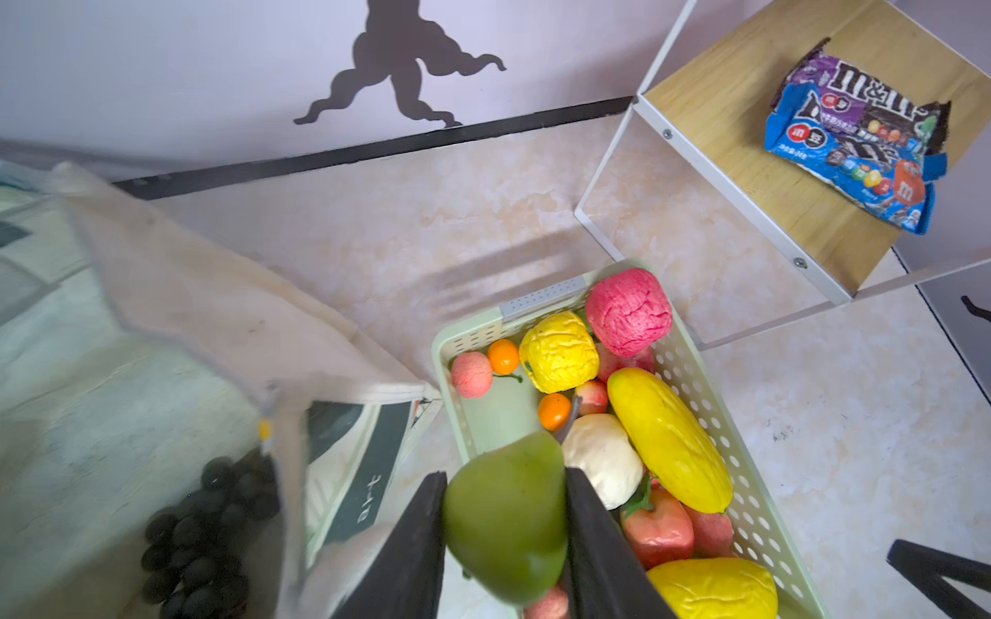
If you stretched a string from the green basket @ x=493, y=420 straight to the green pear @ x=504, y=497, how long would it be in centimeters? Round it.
27 centimetres.
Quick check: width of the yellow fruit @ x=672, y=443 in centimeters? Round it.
5 centimetres.
